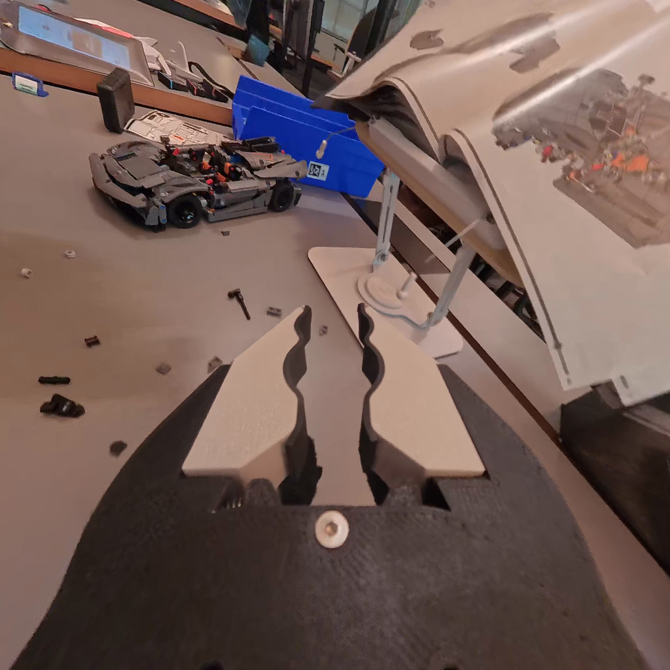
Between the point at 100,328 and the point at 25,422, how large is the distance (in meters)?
0.09

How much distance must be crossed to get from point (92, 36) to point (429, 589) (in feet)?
2.90

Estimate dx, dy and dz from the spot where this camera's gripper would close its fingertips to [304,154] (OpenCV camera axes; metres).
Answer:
(-0.059, -0.327, 0.379)

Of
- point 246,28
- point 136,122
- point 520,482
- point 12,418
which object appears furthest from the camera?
point 246,28

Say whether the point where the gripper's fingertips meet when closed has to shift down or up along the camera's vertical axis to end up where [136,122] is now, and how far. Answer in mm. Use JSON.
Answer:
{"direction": "up", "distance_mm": 360}

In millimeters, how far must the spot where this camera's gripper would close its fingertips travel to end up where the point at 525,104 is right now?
207

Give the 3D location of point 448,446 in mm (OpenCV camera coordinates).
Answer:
(27, 27, 68)

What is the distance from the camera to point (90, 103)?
49.8 cm

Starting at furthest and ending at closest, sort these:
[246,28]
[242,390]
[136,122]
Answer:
[246,28] > [136,122] > [242,390]

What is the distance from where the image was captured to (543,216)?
188 mm

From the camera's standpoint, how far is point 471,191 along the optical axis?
0.22m

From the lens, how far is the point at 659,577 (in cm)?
26.1

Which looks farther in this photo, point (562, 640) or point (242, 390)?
point (242, 390)

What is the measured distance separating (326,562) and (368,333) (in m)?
0.08

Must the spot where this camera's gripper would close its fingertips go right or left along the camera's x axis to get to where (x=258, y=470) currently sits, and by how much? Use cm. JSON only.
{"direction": "left", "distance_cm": 1.8}

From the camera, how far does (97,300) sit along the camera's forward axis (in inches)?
10.10

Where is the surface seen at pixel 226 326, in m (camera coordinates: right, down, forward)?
(-0.110, -0.009, 0.286)

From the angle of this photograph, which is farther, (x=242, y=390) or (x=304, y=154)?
(x=304, y=154)

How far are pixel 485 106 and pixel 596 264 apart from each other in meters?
0.16

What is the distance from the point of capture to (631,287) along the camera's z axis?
17.8 cm

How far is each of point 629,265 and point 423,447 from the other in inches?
8.26

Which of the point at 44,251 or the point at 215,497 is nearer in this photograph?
the point at 215,497

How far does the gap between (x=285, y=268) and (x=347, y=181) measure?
1.107 feet

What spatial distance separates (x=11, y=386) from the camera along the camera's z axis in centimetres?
19.3

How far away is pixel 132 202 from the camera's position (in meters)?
0.31

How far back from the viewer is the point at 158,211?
32.3 centimetres

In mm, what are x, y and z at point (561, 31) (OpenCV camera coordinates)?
(188, -251, 232)
